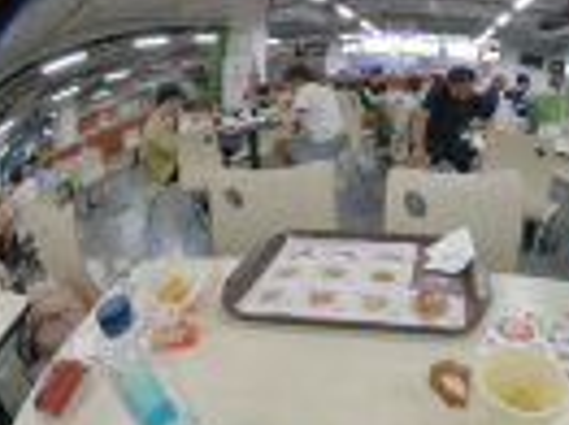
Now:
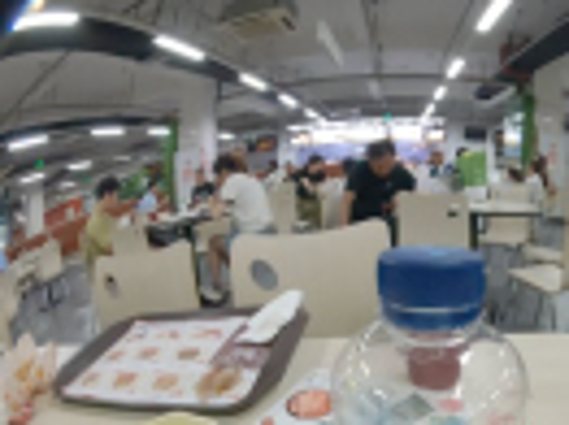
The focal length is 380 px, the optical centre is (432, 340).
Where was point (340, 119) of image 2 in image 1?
[395, 31]
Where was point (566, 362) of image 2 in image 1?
out of view
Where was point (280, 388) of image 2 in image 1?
[488, 314]
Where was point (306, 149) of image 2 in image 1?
[356, 57]
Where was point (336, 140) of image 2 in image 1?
[388, 50]
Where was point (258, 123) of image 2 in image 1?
[308, 30]
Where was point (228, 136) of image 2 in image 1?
[275, 41]
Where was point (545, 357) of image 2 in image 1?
out of view
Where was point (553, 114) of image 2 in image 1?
out of view
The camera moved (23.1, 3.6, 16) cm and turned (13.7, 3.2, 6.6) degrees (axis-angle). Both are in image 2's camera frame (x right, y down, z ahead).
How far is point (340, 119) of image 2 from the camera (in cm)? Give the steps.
Match in image 1: (395, 31)
Lens distortion: too large to triangulate
Estimated depth ~ 683.4 cm
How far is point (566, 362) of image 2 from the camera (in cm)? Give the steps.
Match in image 1: out of view, so can't triangulate
Estimated depth ~ 49.7 cm
